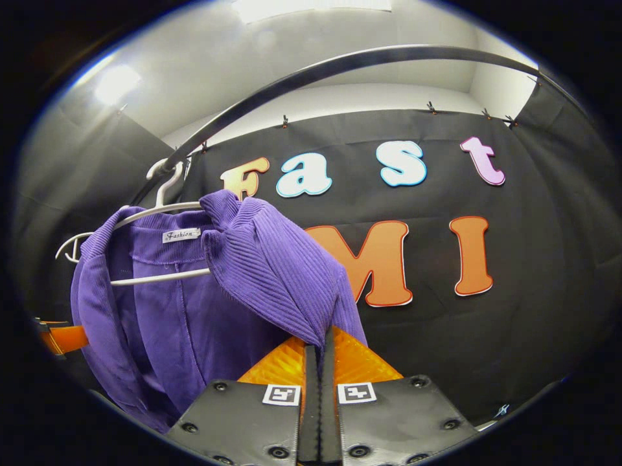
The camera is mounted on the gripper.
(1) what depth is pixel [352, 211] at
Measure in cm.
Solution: 77 centimetres
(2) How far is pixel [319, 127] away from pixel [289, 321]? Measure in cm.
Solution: 111 centimetres
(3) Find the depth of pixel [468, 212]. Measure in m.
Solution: 0.64 metres
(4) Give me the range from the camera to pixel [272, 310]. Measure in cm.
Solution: 11 centimetres
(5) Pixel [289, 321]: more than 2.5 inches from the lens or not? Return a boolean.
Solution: true
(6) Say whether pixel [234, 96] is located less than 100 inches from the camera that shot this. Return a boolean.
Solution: true
